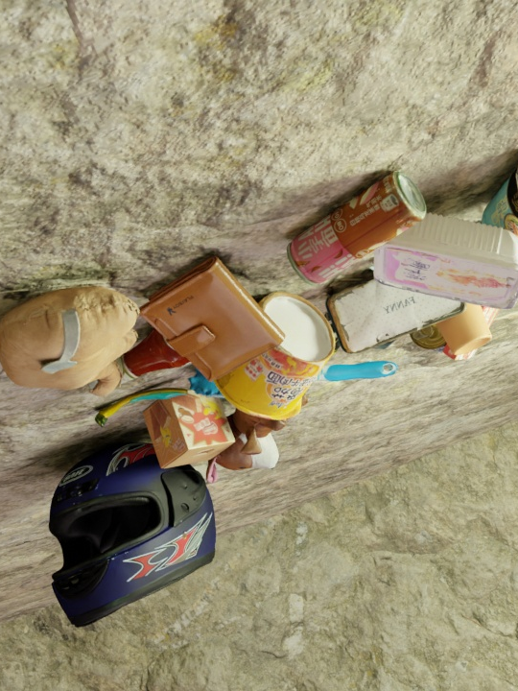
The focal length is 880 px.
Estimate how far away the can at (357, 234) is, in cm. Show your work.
Edges: (295, 270), (417, 188)
Real size across the line of sight ≈ 15.4 cm
Size in the image = √((417 − 295)² + (270 − 188)²) = 147 px
Distance = focal length × real size ÷ size in the image = 880 × 15.4 ÷ 147 = 92.2 cm
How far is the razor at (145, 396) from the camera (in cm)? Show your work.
Edges: (95, 422), (186, 389)
Real size across the line of sight ≈ 13.6 cm
Size in the image = √((186 − 95)² + (422 − 389)²) = 97 px
Distance = focal length × real size ÷ size in the image = 880 × 13.6 ÷ 97 = 123.4 cm
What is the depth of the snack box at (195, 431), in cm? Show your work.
Edges: (151, 440), (226, 417)
Real size across the line of sight ≈ 11.9 cm
Size in the image = √((226 − 151)² + (440 − 417)²) = 78 px
Distance = focal length × real size ÷ size in the image = 880 × 11.9 ÷ 78 = 134.3 cm
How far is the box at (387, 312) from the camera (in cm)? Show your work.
Edges: (343, 349), (463, 303)
Real size across the line of sight ≈ 16.8 cm
Size in the image = √((463 − 343)² + (349 − 303)²) = 129 px
Distance = focal length × real size ÷ size in the image = 880 × 16.8 ÷ 129 = 114.6 cm
